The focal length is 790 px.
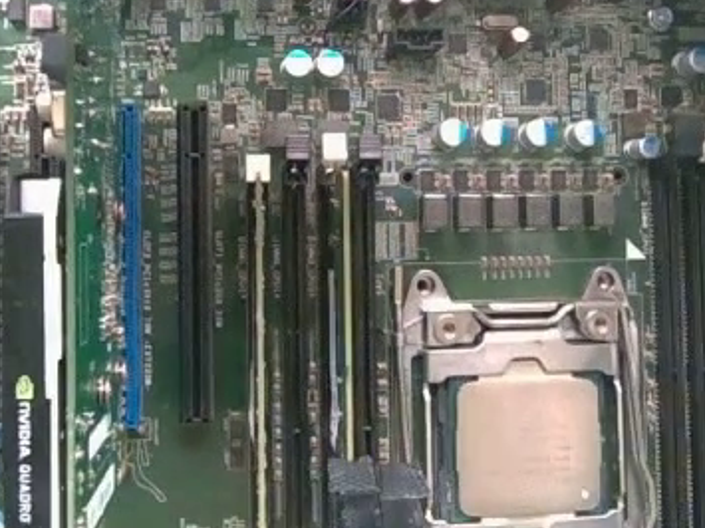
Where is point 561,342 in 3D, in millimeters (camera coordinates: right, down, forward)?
(62, 23, 238)

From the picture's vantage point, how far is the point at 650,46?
0.806 ft

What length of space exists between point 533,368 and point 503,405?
0.014 metres

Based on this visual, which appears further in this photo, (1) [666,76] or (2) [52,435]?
(1) [666,76]

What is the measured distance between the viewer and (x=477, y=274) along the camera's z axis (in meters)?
0.240

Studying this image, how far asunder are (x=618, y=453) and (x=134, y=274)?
15.3 cm

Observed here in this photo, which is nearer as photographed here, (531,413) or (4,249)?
(4,249)

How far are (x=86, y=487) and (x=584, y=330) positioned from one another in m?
0.147

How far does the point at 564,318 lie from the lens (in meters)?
0.242

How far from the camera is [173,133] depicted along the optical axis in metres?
0.227

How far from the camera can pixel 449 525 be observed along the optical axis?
23.4 centimetres

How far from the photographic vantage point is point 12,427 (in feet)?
0.515

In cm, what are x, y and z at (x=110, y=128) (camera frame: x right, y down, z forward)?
(-6.0, -3.4, 19.2)

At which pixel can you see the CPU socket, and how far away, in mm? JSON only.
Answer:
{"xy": [521, 443], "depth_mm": 236}

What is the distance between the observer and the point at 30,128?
0.213 metres

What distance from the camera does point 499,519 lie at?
237 mm

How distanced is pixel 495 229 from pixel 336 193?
0.164ft
